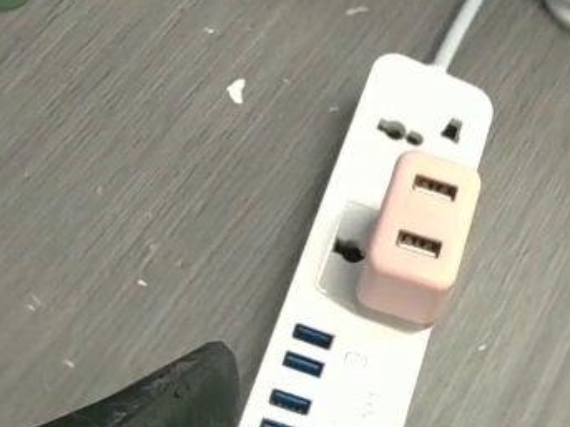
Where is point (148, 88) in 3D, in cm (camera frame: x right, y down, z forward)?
(-4.8, -4.5, 28.7)

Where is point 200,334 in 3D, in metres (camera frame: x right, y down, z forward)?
(-0.028, 0.042, 0.256)

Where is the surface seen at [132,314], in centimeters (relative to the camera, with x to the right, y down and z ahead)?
(-5.0, 3.5, 25.6)

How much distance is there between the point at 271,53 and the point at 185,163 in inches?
2.31

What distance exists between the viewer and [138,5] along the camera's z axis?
0.30 m

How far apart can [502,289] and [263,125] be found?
113 mm

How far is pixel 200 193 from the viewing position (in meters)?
0.27

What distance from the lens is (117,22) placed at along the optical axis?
0.970ft

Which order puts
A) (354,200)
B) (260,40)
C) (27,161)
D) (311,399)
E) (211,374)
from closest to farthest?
(211,374) < (311,399) < (354,200) < (27,161) < (260,40)

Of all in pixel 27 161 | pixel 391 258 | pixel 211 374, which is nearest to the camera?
pixel 211 374

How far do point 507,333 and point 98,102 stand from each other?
0.17 meters

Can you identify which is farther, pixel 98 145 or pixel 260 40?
pixel 260 40

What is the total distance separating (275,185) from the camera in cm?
27.9

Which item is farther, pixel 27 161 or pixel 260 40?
pixel 260 40

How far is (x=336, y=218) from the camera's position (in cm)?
24.3

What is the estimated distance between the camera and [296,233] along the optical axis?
0.27 metres

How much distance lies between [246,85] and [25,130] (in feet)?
0.26

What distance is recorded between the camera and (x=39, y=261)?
259 mm

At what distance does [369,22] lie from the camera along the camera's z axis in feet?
1.02

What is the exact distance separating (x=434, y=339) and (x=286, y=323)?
0.215ft

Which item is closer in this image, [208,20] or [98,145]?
[98,145]

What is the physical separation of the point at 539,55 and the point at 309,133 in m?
0.12

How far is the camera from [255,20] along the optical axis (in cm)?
30.4
